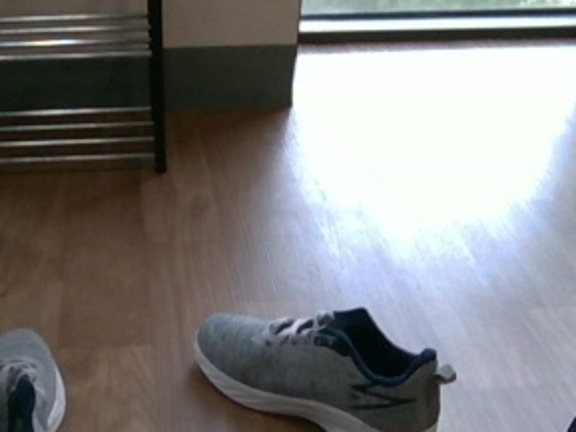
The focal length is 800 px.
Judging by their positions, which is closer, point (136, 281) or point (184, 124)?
point (136, 281)

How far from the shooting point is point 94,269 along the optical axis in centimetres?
99.2

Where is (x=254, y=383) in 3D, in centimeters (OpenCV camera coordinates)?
(-3.4, 16.5, 77.9)

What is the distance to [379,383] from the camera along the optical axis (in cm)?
71.6

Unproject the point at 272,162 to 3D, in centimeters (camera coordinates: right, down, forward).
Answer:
(-2.9, -8.6, 130.4)

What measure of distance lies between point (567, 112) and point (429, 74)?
0.929 feet

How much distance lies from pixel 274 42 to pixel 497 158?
1.362 feet

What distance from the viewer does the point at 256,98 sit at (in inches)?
57.65

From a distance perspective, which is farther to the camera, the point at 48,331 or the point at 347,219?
the point at 347,219

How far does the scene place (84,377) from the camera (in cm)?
81.5

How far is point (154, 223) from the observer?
1106 millimetres

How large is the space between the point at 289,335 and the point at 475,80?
1.060 m

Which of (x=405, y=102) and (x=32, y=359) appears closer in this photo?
(x=32, y=359)

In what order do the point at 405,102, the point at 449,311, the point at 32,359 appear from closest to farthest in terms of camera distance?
the point at 32,359, the point at 449,311, the point at 405,102

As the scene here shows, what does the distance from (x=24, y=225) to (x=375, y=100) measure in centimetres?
75.6

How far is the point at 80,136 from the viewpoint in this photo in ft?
4.403

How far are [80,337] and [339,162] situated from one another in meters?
0.591

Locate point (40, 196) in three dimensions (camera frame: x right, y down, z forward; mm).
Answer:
(-371, -31, 1157)

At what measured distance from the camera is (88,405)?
782mm

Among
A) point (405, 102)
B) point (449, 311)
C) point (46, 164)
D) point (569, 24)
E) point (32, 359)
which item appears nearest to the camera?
point (32, 359)

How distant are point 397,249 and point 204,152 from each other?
1.306 feet

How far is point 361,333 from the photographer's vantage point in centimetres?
73.7

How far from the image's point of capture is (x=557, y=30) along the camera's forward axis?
6.291 feet
